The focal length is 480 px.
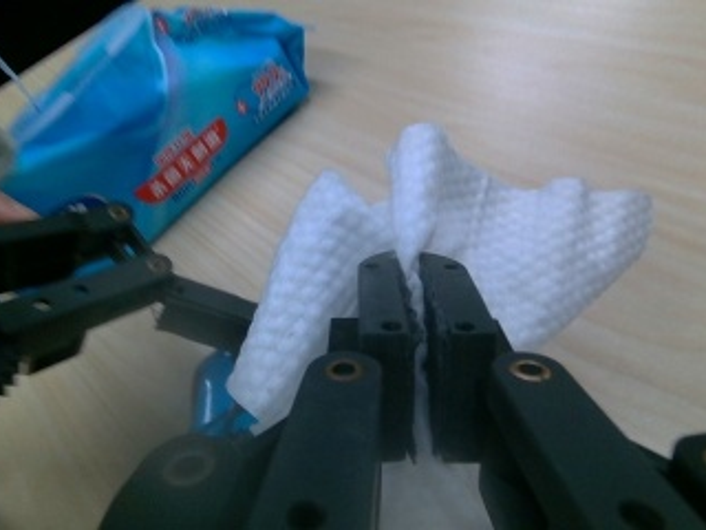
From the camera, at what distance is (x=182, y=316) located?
6.15 inches

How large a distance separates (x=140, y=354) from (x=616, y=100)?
25.6 centimetres

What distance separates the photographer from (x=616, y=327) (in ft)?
0.550

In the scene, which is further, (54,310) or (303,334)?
(54,310)

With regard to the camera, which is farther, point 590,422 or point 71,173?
point 71,173

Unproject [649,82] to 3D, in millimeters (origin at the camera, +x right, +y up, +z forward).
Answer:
(147, 90, 232)

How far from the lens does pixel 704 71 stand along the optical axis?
22.7 cm

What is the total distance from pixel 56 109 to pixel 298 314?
199 mm

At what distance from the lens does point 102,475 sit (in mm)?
188

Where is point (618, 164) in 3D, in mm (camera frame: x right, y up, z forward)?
(118, 44, 208)

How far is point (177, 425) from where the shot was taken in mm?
192

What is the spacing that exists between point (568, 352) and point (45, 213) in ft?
0.770

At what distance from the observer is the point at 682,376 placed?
15.2 cm

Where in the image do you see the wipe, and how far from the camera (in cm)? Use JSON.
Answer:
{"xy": [517, 246], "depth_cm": 9.9}

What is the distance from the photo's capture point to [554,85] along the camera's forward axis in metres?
0.250

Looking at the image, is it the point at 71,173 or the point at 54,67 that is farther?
the point at 54,67

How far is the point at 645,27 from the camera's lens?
0.257 m

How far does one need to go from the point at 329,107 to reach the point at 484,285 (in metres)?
0.222
